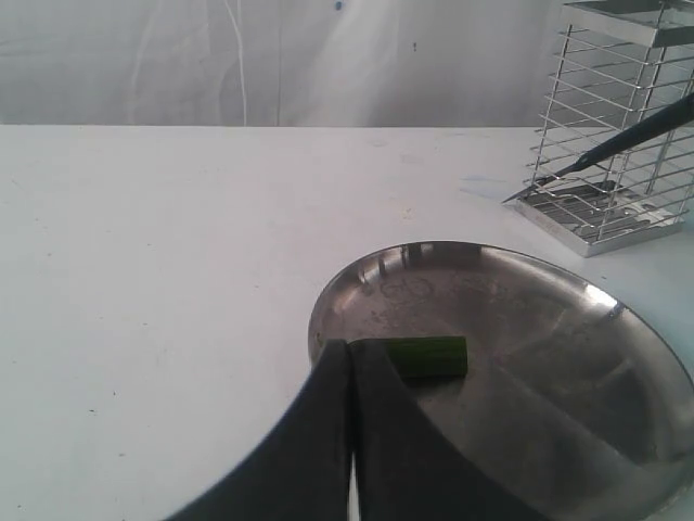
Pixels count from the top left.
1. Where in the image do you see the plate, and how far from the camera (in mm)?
x=607, y=309, 422 mm
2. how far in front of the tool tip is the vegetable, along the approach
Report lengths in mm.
190 mm
